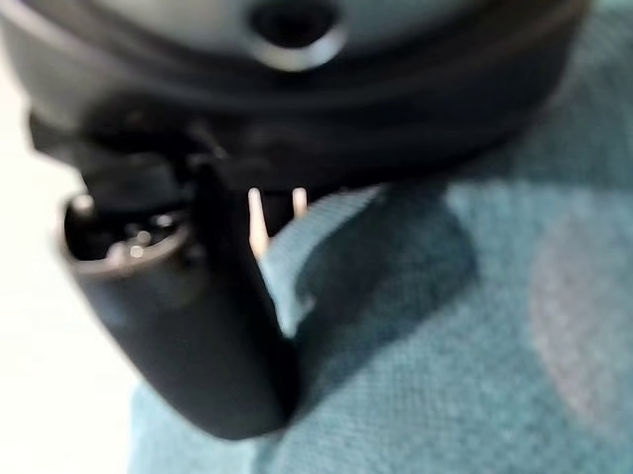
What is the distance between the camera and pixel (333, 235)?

9.5cm

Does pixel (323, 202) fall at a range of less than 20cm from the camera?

Yes

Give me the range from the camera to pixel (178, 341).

6.6cm

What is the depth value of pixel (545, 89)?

6.4cm

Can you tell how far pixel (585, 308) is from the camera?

6.4cm

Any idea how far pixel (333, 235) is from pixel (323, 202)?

1.1cm

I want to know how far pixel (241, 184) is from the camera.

6.9cm

